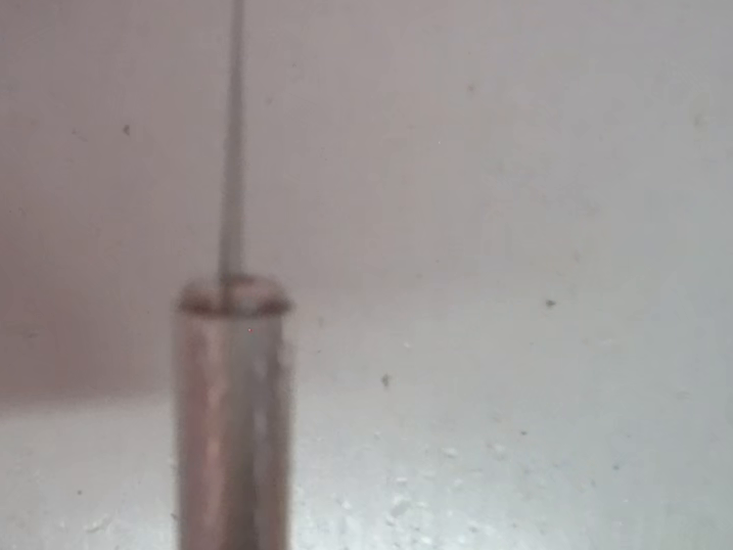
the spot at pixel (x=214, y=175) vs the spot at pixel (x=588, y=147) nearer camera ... spot at pixel (x=214, y=175)
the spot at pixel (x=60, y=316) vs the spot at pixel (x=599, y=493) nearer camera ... spot at pixel (x=60, y=316)
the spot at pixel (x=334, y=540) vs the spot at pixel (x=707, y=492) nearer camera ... spot at pixel (x=334, y=540)
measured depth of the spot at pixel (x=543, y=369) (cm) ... 14.7
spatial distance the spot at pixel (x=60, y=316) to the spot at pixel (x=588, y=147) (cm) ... 10.3
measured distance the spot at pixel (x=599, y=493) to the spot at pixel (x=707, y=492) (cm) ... 2.5
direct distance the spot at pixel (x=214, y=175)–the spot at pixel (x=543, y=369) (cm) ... 7.5
